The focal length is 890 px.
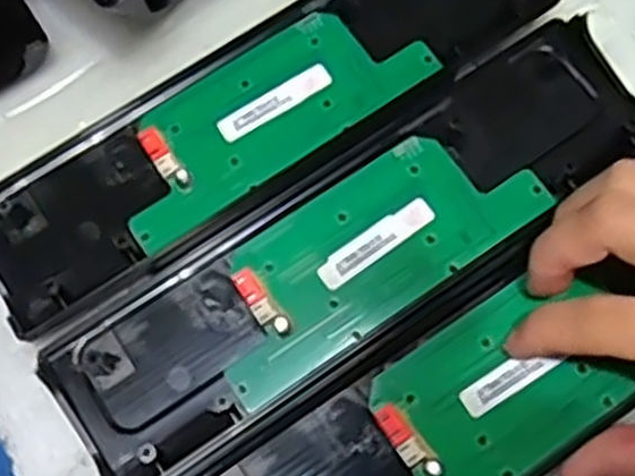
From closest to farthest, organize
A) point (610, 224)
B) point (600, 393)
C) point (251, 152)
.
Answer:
point (610, 224) < point (600, 393) < point (251, 152)

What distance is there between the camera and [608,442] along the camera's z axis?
11.72 inches

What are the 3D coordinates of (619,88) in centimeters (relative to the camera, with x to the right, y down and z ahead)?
(12.0, -5.9, 35.6)

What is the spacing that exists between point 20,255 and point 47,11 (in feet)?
0.370

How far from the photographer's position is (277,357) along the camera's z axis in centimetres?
32.3

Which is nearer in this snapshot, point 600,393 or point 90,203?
point 600,393

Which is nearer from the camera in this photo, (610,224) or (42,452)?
(610,224)

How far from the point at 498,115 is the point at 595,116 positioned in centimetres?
3.9

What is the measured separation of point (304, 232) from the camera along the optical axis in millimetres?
338

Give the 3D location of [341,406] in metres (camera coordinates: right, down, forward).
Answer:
(0.009, 0.060, 0.320)

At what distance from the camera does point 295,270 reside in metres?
0.333

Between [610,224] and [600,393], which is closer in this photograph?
[610,224]

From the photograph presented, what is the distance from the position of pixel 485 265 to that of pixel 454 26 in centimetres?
10.1

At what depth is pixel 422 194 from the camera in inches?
13.40

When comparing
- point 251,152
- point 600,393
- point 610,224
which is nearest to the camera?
point 610,224

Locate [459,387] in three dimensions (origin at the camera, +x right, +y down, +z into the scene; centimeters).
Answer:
(5.0, 5.2, 31.6)

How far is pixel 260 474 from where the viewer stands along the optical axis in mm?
314

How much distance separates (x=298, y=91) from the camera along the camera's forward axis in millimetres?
356

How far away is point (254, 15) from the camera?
1.244 ft

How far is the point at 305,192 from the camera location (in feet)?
1.141

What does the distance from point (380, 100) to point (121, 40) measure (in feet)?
0.379

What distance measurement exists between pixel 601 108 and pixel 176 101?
0.170m

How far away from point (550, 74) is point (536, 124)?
2.3 centimetres
